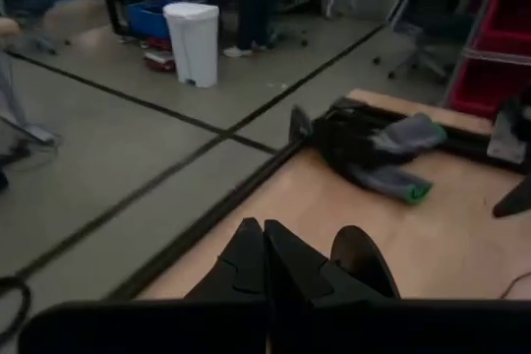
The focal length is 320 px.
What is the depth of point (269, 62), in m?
3.170
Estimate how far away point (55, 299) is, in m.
1.238
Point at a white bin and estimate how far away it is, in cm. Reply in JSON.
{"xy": [192, 18], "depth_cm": 238.0}
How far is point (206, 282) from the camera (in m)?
0.065
